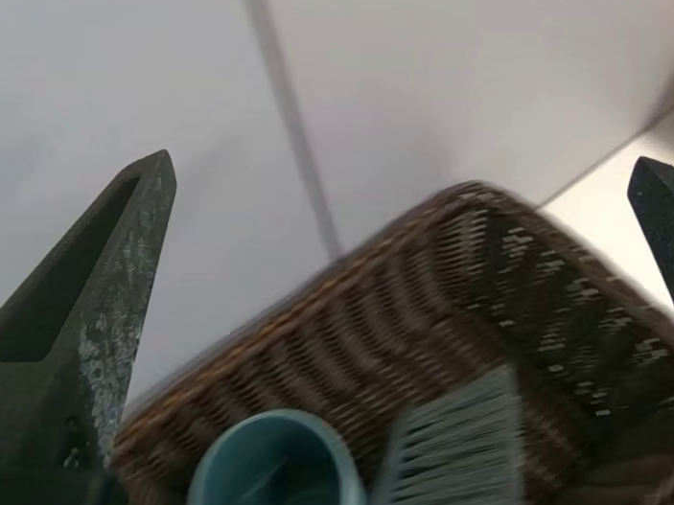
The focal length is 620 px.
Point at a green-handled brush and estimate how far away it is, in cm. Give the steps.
Pixel: (453, 463)
Endpoints: (389, 443), (521, 442)
Size in the image = sqrt((521 - 389)^2 + (443 - 442)^2) = 132 px
True size: about 6.8 cm
Distance from the camera = focal length * true size / size in the image = 620 * 6.8 / 132 = 31.9 cm
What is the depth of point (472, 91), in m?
0.334
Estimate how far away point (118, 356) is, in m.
0.090
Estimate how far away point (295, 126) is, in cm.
27.2
